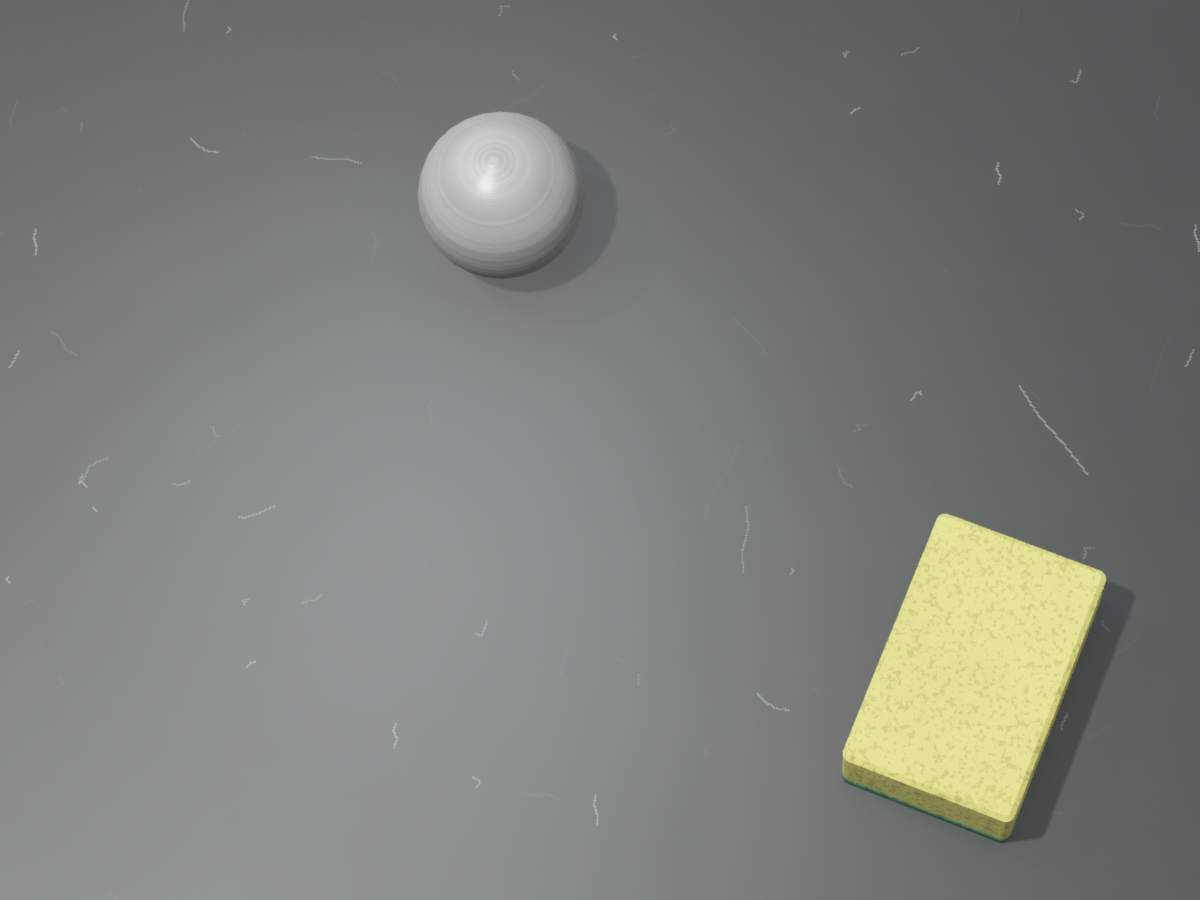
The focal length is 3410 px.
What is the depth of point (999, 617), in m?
1.29
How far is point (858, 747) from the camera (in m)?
1.28
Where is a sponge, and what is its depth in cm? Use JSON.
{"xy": [972, 677], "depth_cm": 128.2}
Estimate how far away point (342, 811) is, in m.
1.32
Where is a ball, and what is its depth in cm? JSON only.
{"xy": [501, 195], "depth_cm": 133.1}
